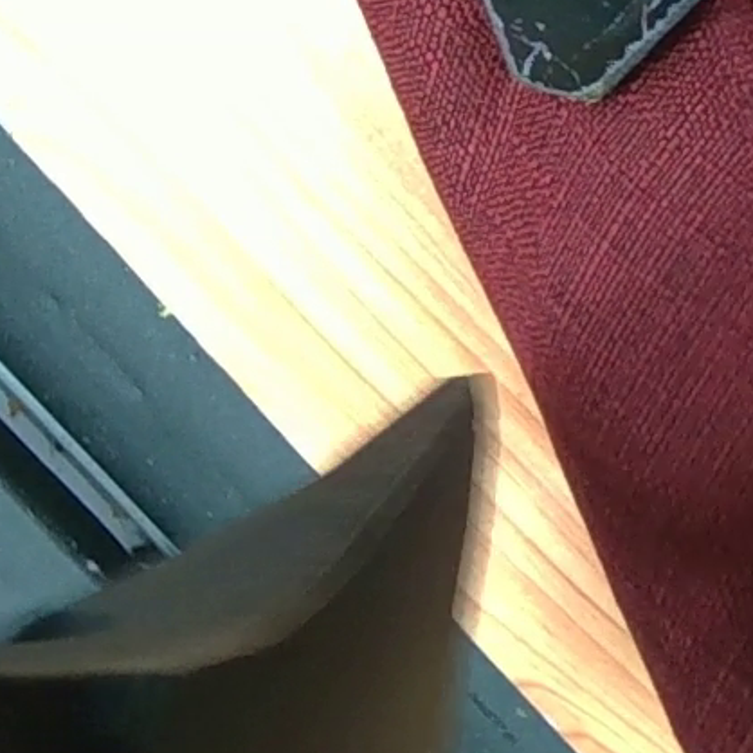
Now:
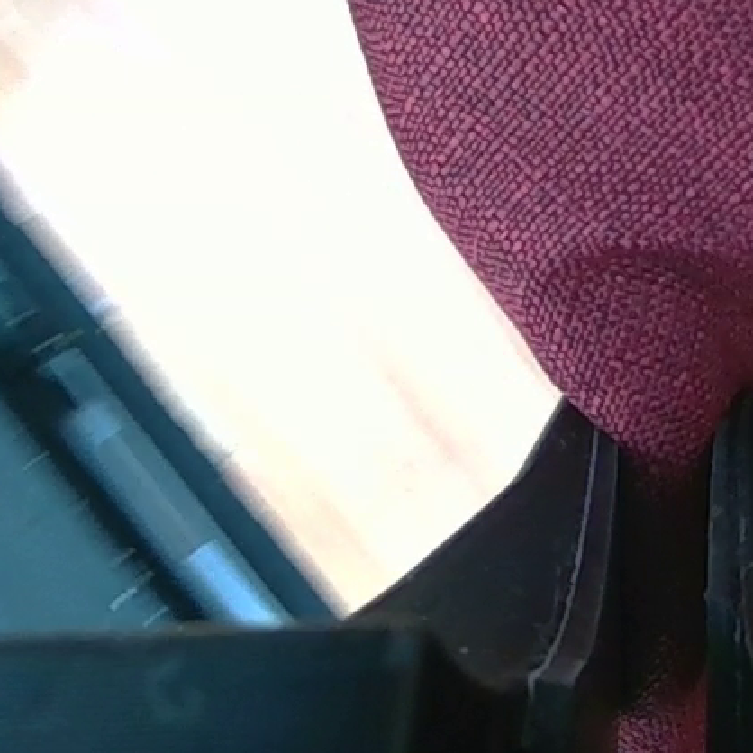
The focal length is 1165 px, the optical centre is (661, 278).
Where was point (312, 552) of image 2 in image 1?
[112, 231]
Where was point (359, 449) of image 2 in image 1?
[191, 84]
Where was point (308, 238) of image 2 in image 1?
out of view
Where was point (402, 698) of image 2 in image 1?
on the gripper
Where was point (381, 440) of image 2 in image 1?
[221, 68]
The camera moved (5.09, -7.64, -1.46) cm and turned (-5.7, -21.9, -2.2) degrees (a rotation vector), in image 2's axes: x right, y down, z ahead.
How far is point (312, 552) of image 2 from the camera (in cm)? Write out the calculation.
Match in image 1: (112, 231)
Lens distortion: small
With the camera's turn undone = (112, 231) rotated by (5.7, 21.9, 2.2) degrees = (595, 112)
Shift in y = 112 - 552 = -440 px
Pixels from centre = 112 - 278 = -166 px
Depth = (focal length × move down - pixels from centre × move ahead) / shift = (1165 × (-7.64) - (-166) × (-1.46)) / (-440) = (-8900.6 - 242.36) / (-440) = -9142.96 / (-440) = 20.8 cm
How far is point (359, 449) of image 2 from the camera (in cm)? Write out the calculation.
Match in image 1: (191, 84)
Lens distortion: small
With the camera's turn undone = (191, 84) rotated by (5.7, 21.9, 2.2) degrees = (665, -29)
Shift in y = -29 - 449 = -478 px
Pixels from centre = -29 - 278 = -307 px
Depth = (focal length × move down - pixels from centre × move ahead) / shift = (1165 × (-7.64) - (-307) × (-1.46)) / (-478) = (-8900.6 - 448.22) / (-478) = -9348.82 / (-478) = 19.6 cm
